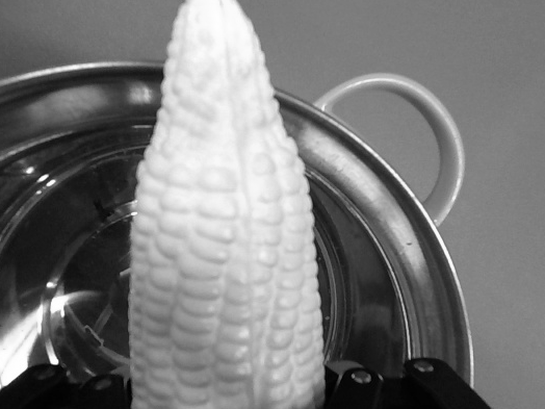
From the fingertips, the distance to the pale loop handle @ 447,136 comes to 11.3 cm.
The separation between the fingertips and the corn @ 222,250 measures 9.0 cm.
